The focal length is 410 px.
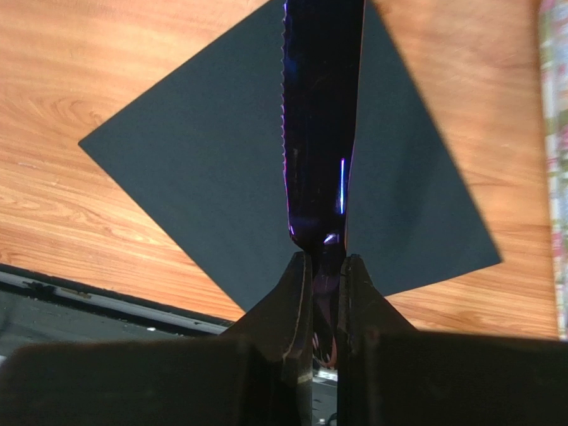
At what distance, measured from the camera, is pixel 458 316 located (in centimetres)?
28.6

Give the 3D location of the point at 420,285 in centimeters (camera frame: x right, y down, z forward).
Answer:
(9.5, 5.0, 27.5)

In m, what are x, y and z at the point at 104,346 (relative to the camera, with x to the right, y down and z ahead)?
(-0.015, 0.011, 0.035)

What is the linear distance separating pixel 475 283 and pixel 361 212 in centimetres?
9.5

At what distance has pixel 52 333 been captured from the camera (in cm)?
43.0

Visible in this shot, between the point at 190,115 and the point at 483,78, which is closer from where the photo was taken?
the point at 483,78

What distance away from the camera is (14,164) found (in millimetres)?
300

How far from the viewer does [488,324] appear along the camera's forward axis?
283mm

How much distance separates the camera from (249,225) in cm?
28.0

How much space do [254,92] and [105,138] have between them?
0.106m

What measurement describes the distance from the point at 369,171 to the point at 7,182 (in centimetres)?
26.0

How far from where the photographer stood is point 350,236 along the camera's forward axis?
26.4 centimetres

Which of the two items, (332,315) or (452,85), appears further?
(452,85)

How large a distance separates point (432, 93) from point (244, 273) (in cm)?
18.7

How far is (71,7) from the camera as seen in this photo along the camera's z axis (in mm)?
219

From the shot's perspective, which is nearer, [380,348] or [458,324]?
[380,348]

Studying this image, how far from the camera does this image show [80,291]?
384 millimetres
